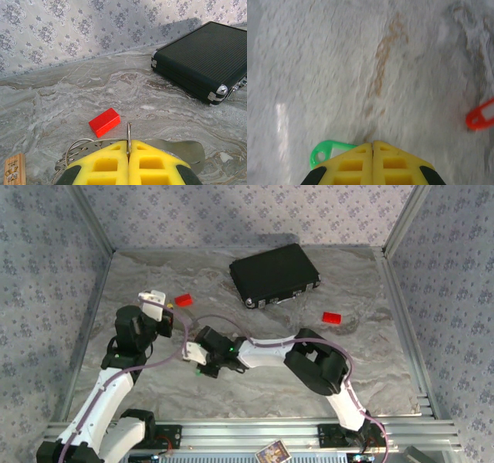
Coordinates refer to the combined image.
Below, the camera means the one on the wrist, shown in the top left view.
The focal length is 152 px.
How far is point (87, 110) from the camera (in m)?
0.371
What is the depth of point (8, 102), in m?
0.404
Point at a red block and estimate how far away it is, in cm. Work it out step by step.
Position in the image: (104, 122)
Edges: (92, 131), (118, 113)
Span in the image = √((118 − 92)² + (131 − 113)²) = 32 px
Real span ≈ 6.3 cm
Distance from the camera = focal length × real span / span in the image = 152 × 6.3 / 32 = 29.9 cm
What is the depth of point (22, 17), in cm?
40.5
